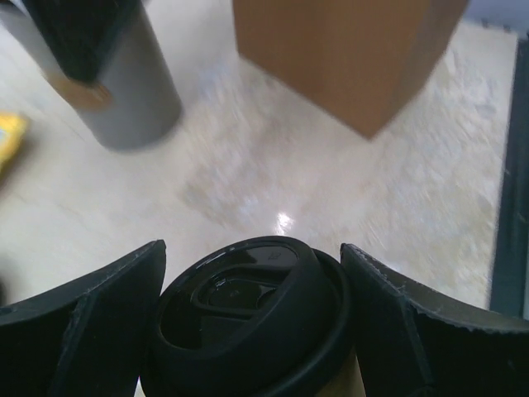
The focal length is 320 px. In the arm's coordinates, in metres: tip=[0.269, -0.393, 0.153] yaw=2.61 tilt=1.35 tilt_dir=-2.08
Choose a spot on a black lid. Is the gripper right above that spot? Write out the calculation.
Black lid: at (252, 322)
Spot straight below the gripper: (252, 254)
Offset right in the picture ≈ 0.006 m
Offset up in the picture ≈ -0.036 m
Picture right, in the arm's axes = (cos(yaw), sin(yaw)) = (cos(2.61), sin(2.61)) = (-0.862, 0.507)
Picture up, in the arm's axes = (-sin(yaw), cos(yaw)) = (-0.507, -0.862)
Move = offset right × picture right + offset up × picture up = 0.006 × (-0.862, 0.507) + (-0.036) × (-0.507, -0.862) = (0.013, 0.034) m
Target = tip + move = (0.269, -0.393) + (0.013, 0.034) = (0.282, -0.359) m
Length of the move = √(0.013² + 0.034²) = 0.036 m
Lined up (within 0.02 m)? 0.036 ≥ 0.02, so no
